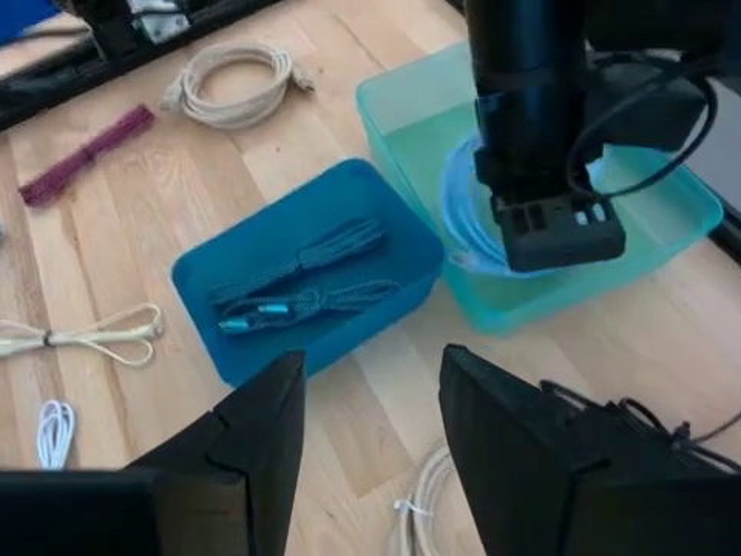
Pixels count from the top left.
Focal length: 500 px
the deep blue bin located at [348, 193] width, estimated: 0.132m
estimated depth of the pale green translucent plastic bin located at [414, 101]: 0.496m
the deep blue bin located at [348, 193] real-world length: 0.203m
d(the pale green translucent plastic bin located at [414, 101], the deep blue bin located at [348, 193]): 0.136m
